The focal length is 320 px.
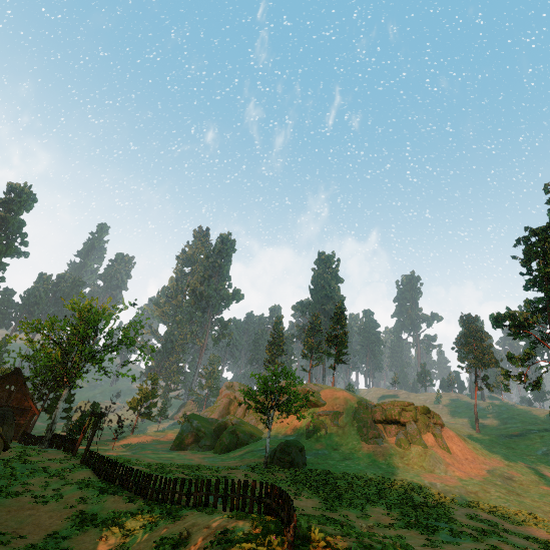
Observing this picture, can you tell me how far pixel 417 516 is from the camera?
2439cm

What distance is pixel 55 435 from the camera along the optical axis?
34.6 meters

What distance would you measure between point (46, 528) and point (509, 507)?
34.9 m

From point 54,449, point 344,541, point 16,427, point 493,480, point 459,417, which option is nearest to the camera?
point 344,541

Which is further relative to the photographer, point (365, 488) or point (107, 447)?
point (107, 447)

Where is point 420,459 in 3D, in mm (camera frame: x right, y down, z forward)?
(17281, 21773, 38164)

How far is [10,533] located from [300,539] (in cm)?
1492

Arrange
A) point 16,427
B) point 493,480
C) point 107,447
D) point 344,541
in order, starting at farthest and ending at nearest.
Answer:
point 107,447
point 16,427
point 493,480
point 344,541

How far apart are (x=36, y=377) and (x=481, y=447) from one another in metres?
67.1

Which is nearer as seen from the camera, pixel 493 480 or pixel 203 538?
pixel 203 538

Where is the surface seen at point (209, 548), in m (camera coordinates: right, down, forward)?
(-2.12, 9.05, 10.99)

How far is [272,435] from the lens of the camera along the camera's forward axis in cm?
4825

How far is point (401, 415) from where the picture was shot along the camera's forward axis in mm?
45617

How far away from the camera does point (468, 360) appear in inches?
2632

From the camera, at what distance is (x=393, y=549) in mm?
10242

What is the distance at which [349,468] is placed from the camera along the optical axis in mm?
35497

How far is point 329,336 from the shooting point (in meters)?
61.8

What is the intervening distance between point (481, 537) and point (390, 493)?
345 inches

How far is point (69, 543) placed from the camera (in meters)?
15.6

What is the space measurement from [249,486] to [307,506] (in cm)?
507

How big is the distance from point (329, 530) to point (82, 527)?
12813 millimetres

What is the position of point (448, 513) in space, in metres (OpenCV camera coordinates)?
(13.49, 18.45, 25.07)
